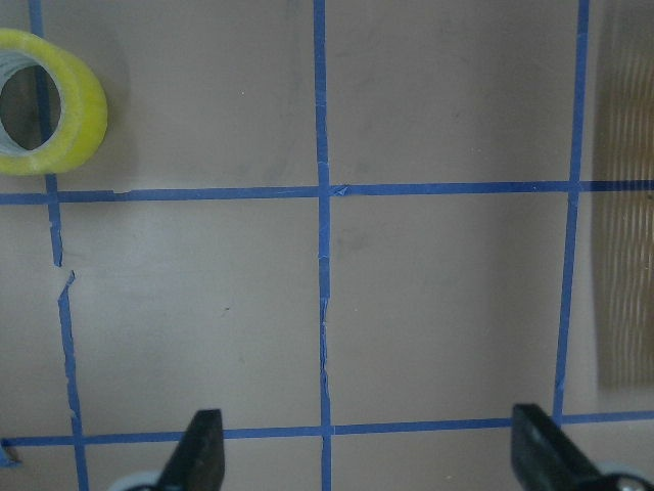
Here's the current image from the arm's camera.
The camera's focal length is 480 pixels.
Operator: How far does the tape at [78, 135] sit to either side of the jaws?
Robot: 21.1 cm left
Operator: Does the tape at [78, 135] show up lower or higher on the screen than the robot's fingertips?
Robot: higher
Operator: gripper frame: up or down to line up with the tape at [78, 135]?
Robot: up
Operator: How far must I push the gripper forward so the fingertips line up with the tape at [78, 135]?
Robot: 22.8 cm
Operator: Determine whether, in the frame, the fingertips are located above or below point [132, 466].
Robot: above
